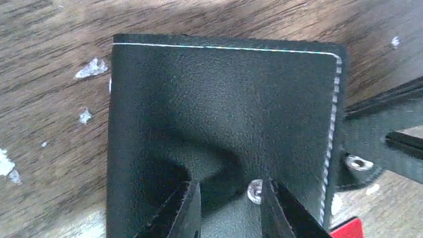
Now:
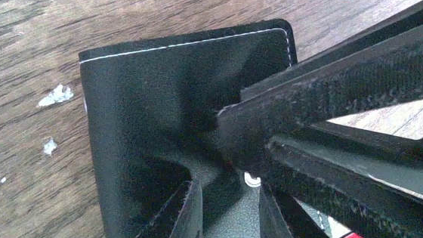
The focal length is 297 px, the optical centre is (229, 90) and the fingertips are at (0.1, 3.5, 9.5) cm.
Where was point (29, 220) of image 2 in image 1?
[66, 181]
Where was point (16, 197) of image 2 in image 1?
[55, 161]
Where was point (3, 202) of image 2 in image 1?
[44, 164]
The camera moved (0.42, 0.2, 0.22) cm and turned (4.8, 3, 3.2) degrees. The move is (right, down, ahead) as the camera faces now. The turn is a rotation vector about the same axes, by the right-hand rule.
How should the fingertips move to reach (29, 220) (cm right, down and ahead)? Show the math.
Match in image 1: (66, 181)
Lens distortion: small
Without the rotation = (66, 181) rotated by (-4.8, -3, -3.2) degrees = (46, 222)
Disparity in x = 46 - 29 = 17 px
Pixels from centre = 46 - 229 = -183 px
Depth = (focal length * move right - pixels from centre * move ahead) / disparity = (297 * 0.42 - (-183) * 0.22) / 17 = (124.74 - (-40.26)) / 17 = 165 / 17 = 9.7 cm
Right of the camera ≈ -6.7 cm
Down from the camera ≈ 4.3 cm
From the fingertips = (right, down, depth) - fingertips = (-6.7, 4.3, 9.7) - (0.1, 3.5, 9.5) = (-6.8, 0.8, 0.2) cm
Between the fingers? no
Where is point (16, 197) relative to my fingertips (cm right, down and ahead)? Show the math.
Match in image 1: (55, 161)
Lens distortion: small
Without the rotation = (55, 161) rotated by (-4.8, -3, -3.2) degrees = (34, 202)
Disparity in x = 34 - 16 = 18 px
Pixels from centre = 34 - 229 = -195 px
Depth = (focal length * move right - pixels from centre * move ahead) / disparity = (297 * 0.42 - (-195) * 0.22) / 18 = (124.74 - (-42.9)) / 18 = 167.64 / 18 = 9.3 cm
Right of the camera = (x - centre x) * depth / focal length = (16 - 229) * 9.3 / 297 = -6.7 cm
Down from the camera = (y - centre y) * depth / focal length = (197 - 90) * 9.3 / 297 = 3.4 cm
From the fingertips = (right, down, depth) - fingertips = (-6.7, 3.4, 9.3) - (0.1, 3.5, 9.5) = (-6.8, -0.1, -0.2) cm
Between the fingers? no
